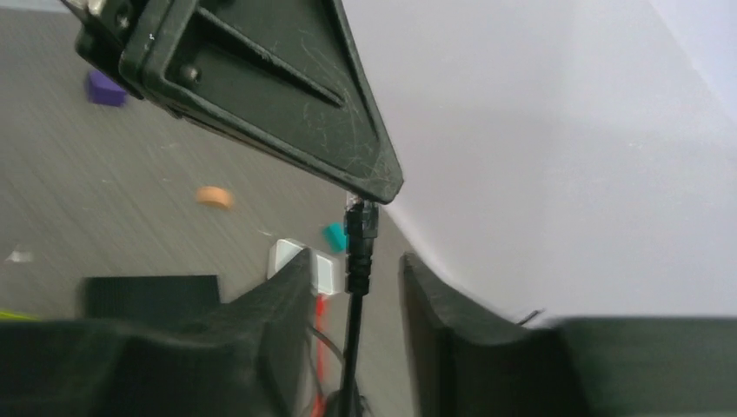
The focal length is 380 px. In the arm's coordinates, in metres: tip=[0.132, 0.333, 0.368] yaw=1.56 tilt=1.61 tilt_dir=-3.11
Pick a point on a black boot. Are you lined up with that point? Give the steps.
Black boot: pixel (361, 221)
Where the gripper would land, going straight down: (356, 258)
Gap right in the picture ≈ -0.011 m
Gap up in the picture ≈ 0.002 m
Picture right, in the arm's axes = (cos(yaw), sin(yaw)) = (cos(1.56), sin(1.56)) = (0.011, 1.000)
Picture up, in the arm's axes = (-sin(yaw), cos(yaw)) = (-1.000, 0.011)
Move = gap right × picture right + gap up × picture up = -0.011 × (0.011, 1.000) + 0.002 × (-1.000, 0.011) = (-0.002, -0.011) m
Target = tip + move = (0.132, 0.333) + (-0.002, -0.011) = (0.130, 0.322) m
Length of the move = √((-0.002)² + (-0.011)²) = 0.011 m
Lined up (within 0.02 m)? 0.011 < 0.02, so yes
